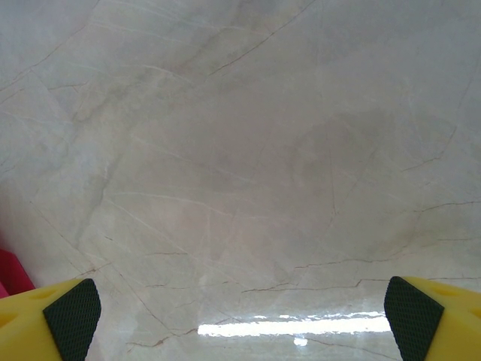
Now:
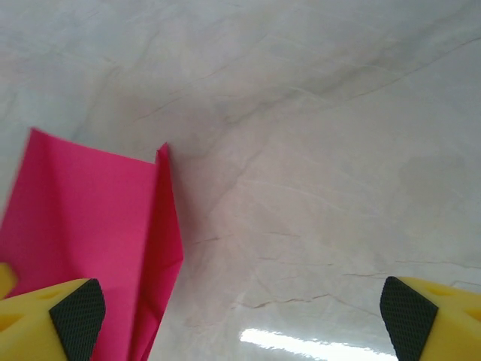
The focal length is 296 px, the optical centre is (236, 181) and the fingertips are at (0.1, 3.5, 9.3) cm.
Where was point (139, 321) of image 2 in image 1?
out of view
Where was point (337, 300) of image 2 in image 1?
[241, 323]
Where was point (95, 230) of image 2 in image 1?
out of view
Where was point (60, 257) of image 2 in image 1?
out of view
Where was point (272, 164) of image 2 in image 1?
[139, 168]
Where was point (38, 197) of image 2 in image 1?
out of view
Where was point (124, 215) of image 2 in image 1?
out of view
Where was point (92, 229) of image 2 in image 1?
out of view
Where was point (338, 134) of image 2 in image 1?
[208, 121]
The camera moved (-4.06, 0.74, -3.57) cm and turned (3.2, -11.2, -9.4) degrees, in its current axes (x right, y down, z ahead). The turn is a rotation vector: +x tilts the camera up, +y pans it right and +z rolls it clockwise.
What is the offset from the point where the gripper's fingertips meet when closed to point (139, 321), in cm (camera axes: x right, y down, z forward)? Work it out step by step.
Match in image 1: out of view, so can't triangulate
Depth by eye: about 18.3 cm
Right of the camera: about -6.1 cm
Down from the camera: about 8.8 cm
From the fingertips = (right, down, depth) - fingertips = (-6.1, 8.8, 18.3) - (0.1, 3.5, 9.3) = (-6.2, 5.3, 9.0) cm
Would closing now pinch that exact spot? no
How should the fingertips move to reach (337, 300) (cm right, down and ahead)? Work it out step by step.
Match in image 1: (241, 323)
Lens distortion: small
Without the rotation = (241, 323) rotated by (-3.2, 11.2, 9.4) degrees = (275, 350)
Shift in x = 275 - 337 = -62 px
Pixels from centre = 275 - 236 = 39 px
Depth = (focal length * move right - pixels from centre * move ahead) / shift = (296 * (-4.06) - 39 * (-3.57)) / (-62) = (-1201.76 - (-139.23)) / (-62) = -1062.53 / (-62) = 17.1 cm
Right of the camera = (x - centre x) * depth / focal length = (337 - 236) * 17.1 / 296 = 5.8 cm
Down from the camera = (y - centre y) * depth / focal length = (300 - 181) * 17.1 / 296 = 6.9 cm
From the fingertips = (right, down, depth) - fingertips = (5.8, 6.9, 17.1) - (0.1, 3.5, 9.3) = (5.7, 3.4, 7.8) cm
Would closing now pinch that exact spot? no
